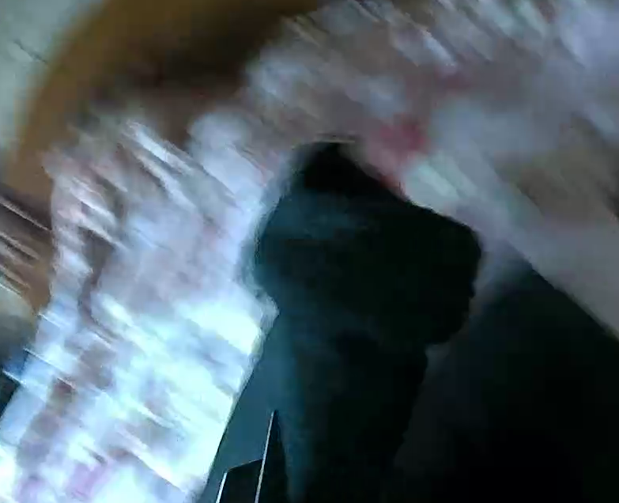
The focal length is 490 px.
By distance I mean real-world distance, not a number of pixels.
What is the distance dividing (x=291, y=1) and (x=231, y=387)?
1680 mm

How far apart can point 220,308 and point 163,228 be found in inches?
12.72

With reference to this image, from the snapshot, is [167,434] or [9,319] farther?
[9,319]

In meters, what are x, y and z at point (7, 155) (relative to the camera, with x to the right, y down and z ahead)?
(-1.231, -0.421, 1.691)

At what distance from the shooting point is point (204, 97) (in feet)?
4.844

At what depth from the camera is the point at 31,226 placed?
175.5cm

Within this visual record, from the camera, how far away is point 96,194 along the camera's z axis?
1.420m

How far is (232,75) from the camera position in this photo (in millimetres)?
1613

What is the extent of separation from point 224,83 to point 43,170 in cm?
83.5

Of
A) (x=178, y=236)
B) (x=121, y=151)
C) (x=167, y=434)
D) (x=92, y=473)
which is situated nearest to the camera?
(x=167, y=434)

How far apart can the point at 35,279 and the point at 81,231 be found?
2.215 ft

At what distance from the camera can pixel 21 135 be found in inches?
65.48

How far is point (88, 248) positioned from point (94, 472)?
3.162 ft

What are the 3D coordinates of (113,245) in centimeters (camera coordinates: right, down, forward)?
(-56.7, -2.5, 133.1)

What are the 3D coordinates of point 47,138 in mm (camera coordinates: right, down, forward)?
(-1029, -469, 1691)

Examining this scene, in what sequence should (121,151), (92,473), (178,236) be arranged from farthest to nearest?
(121,151) → (178,236) → (92,473)

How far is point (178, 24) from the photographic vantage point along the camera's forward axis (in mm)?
1640

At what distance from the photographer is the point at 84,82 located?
1.645 m

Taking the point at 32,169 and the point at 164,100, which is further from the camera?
the point at 32,169

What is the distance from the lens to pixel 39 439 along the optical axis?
72.8 centimetres

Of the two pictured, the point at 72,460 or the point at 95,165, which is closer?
the point at 72,460

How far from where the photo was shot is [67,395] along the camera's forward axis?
2.474 feet

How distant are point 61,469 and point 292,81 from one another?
67.5 centimetres
